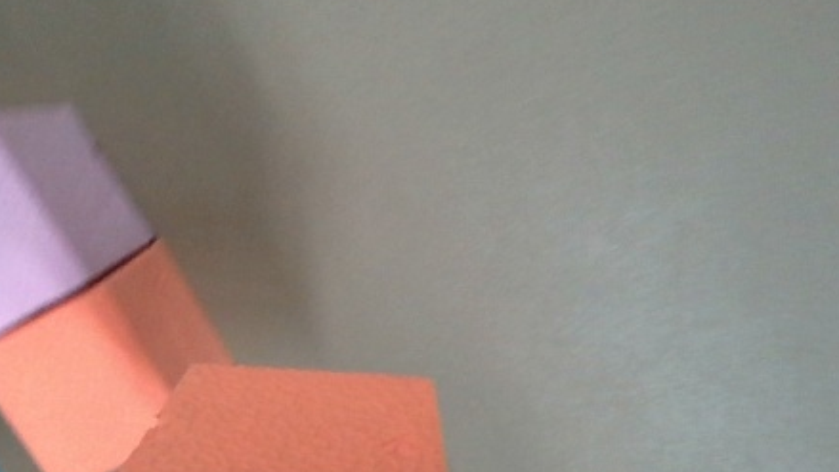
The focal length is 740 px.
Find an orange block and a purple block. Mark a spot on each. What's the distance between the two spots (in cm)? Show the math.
Orange block: at (83, 379), depth ≈ 25.2 cm
Purple block: at (10, 214), depth ≈ 23.5 cm
Offset in the image plane ≈ 5.6 cm
Depth offset = 25.2 − 23.5 = 1.7 cm
Straight-line distance = √(offset in the image plane² + depth offset²) = √(5.6² + 1.7²) = 5.9 cm
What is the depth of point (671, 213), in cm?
27.8
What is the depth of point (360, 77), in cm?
27.1
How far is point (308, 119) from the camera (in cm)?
27.7
